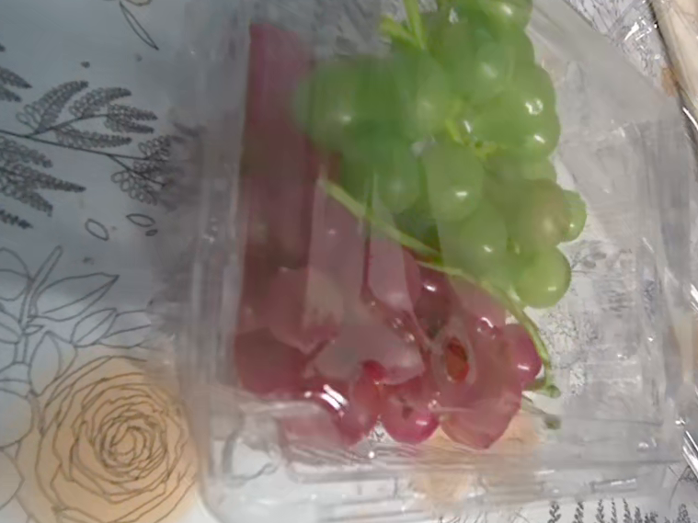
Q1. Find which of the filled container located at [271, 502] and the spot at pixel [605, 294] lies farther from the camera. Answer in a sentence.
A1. Of the pair the filled container located at [271, 502] and the spot at pixel [605, 294], the one farther out is the spot at pixel [605, 294].

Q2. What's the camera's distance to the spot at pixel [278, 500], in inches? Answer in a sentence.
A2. In this image, the depth of the spot at pixel [278, 500] is roughly 6.7 in.

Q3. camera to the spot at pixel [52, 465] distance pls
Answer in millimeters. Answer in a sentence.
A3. Along the camera's viewing axis, the spot at pixel [52, 465] is 142 mm out.

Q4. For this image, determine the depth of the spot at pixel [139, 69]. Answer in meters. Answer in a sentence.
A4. The range from the camera to the spot at pixel [139, 69] is 0.167 m.

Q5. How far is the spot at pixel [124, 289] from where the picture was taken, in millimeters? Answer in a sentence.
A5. The spot at pixel [124, 289] is at a depth of 157 mm.

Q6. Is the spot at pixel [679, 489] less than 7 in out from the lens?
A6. Nope

